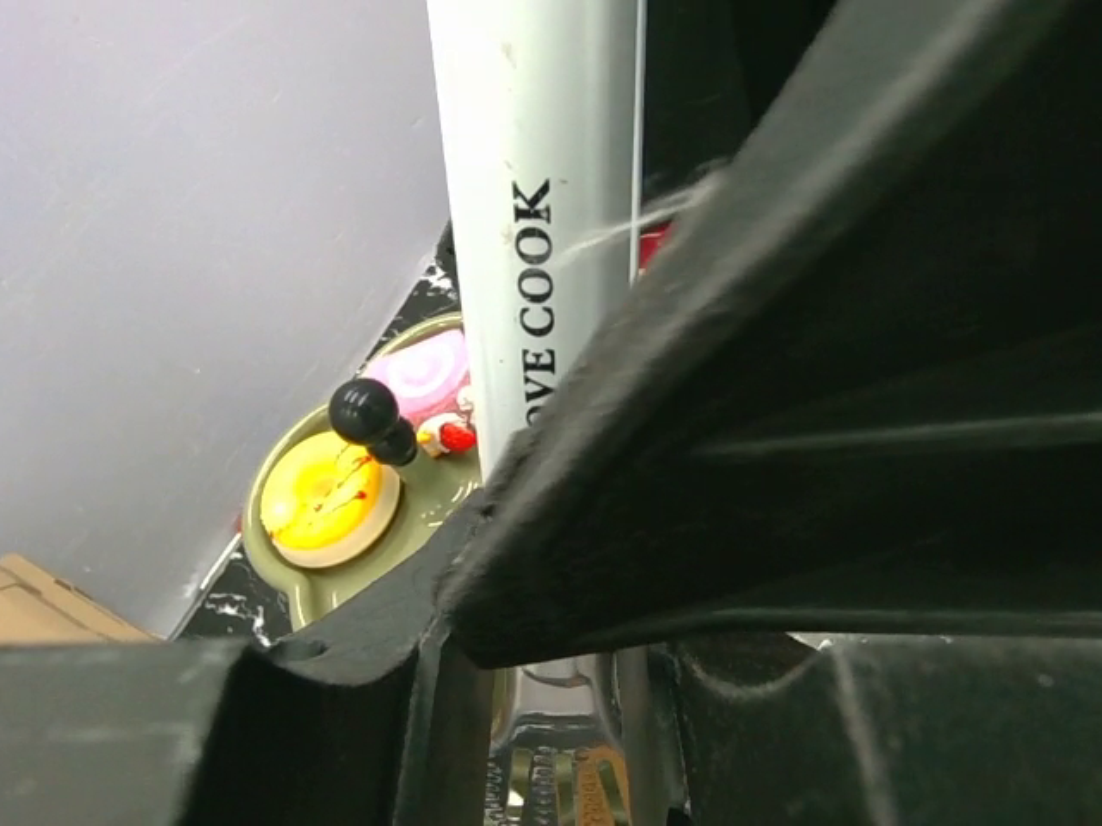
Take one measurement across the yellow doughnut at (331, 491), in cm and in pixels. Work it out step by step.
True size ≈ 6.2 cm
Edges: (274, 468), (376, 540)
Apparent size = √((376 - 274)² + (540 - 468)²) = 125 px
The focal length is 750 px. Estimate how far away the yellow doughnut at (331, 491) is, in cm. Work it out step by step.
Depth = focal length × true size / apparent size = 750 × 6.2 / 125 = 37.2 cm
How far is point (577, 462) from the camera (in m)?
0.059
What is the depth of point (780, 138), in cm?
4.9
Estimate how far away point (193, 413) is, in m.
0.688
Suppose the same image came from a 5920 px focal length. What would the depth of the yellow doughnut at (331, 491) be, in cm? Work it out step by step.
Depth = focal length × true size / apparent size = 5920 × 6.2 / 125 = 293.6 cm
